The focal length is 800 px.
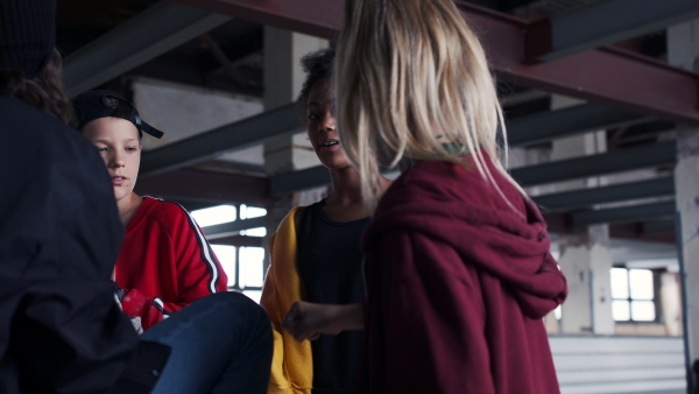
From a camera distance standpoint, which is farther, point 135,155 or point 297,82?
point 297,82

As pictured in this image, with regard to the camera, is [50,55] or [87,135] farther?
[87,135]

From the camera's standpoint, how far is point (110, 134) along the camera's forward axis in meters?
2.02

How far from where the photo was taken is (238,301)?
1.51 meters

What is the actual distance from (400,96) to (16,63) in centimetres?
57

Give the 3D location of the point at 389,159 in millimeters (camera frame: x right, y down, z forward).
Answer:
(66, -62, 1316)

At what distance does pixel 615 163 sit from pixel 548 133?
1.17 meters

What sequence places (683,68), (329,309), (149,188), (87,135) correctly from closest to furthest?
(329,309) < (87,135) < (683,68) < (149,188)

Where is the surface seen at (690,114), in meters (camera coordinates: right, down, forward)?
(2.39, -0.58, 5.62)

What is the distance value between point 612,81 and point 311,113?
3573mm

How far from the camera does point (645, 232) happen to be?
12.9m

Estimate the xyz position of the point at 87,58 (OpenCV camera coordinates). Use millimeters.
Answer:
(-1808, -954, 5539)

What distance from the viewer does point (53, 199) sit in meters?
1.05

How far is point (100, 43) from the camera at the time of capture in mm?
5422

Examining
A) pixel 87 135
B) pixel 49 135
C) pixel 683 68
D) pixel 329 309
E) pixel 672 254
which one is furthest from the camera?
pixel 672 254

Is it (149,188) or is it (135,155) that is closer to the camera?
(135,155)

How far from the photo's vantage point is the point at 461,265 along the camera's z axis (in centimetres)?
120

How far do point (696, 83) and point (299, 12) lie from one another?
10.7 feet

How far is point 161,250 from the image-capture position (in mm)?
2018

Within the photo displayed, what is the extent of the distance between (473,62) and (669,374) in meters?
7.09

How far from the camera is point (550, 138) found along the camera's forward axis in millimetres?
6273

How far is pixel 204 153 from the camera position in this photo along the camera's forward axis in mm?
6527

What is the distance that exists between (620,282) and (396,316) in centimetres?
1950
